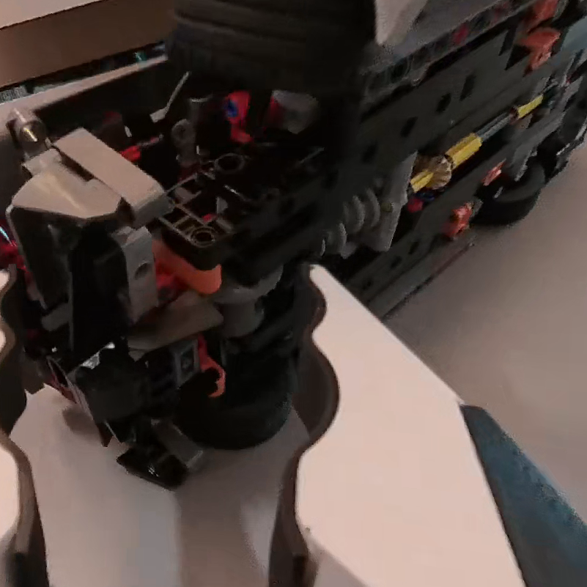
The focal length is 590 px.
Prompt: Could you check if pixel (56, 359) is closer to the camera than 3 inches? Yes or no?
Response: No.

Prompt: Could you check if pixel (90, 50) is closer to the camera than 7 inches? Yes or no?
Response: No.

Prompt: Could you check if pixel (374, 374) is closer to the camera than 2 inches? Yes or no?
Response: No.

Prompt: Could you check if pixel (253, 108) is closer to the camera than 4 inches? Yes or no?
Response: No.

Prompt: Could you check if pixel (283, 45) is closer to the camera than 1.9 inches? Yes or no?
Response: No.

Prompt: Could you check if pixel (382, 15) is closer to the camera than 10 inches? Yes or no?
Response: Yes.

